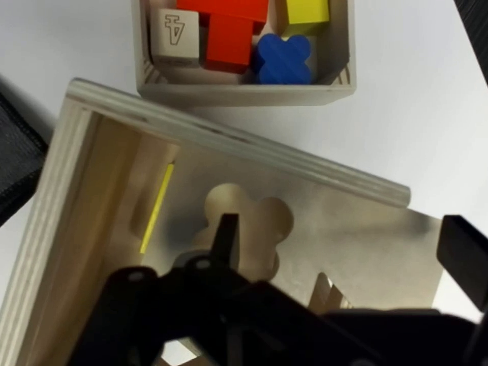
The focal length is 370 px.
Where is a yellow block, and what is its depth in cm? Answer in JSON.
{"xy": [295, 16], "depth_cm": 25.2}
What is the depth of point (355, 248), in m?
0.168
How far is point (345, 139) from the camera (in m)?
0.298
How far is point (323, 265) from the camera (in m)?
0.168
